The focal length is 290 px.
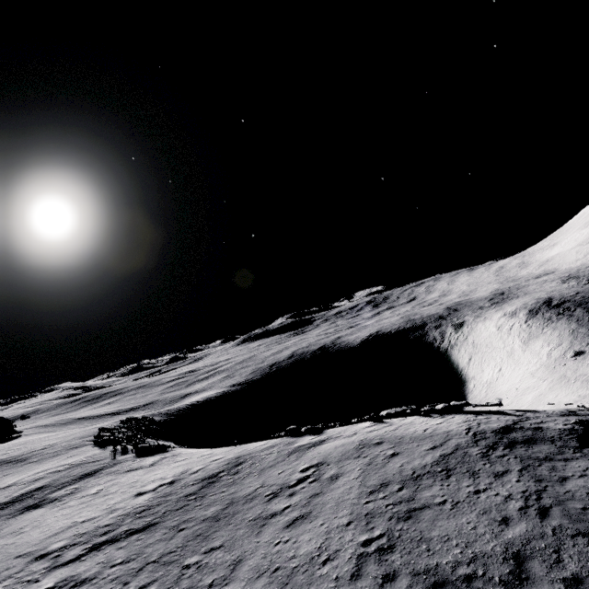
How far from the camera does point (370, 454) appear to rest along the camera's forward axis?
1455 cm

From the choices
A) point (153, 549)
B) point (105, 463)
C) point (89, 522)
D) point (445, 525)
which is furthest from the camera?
point (105, 463)

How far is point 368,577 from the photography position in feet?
26.5

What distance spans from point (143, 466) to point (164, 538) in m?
12.6

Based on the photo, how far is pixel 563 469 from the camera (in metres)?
10.7

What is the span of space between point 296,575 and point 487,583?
5.05 m

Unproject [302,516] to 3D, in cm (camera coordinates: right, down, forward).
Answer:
(30, 849, 1125)

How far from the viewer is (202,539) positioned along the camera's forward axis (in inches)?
456

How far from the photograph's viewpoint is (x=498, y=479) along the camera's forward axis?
1073 centimetres

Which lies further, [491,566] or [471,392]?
[471,392]

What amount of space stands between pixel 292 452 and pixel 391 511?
26.2ft

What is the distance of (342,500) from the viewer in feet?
37.9

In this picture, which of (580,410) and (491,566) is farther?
(580,410)

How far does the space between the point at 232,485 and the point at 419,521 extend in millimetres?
9605

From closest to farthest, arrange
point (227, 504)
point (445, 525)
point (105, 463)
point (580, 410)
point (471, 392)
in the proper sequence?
point (445, 525)
point (227, 504)
point (580, 410)
point (105, 463)
point (471, 392)

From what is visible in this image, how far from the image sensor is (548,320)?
6109cm

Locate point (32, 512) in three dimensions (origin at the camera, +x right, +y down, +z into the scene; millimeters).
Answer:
(-17281, 14366, 19438)

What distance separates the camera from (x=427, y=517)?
9672 millimetres

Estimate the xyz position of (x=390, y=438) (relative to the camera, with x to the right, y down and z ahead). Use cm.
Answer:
(513, 768, 1570)

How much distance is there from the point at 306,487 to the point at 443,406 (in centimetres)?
1050

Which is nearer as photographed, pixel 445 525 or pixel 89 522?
pixel 445 525

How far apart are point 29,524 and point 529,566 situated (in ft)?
82.2

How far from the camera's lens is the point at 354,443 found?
16156 millimetres
